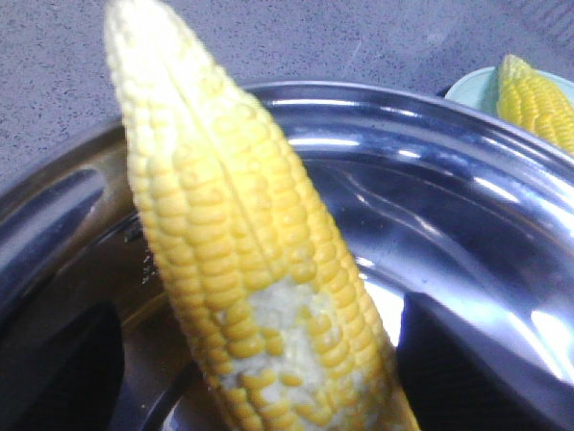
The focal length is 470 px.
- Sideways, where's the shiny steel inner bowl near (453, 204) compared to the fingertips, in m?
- Looks like 0.068 m right.
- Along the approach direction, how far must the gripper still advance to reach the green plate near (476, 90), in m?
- Approx. 0.232 m.
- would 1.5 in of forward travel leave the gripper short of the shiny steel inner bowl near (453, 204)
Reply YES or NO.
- YES.
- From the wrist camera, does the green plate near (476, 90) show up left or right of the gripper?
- Looks like right.
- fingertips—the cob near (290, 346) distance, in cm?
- That's about 2.4 cm.
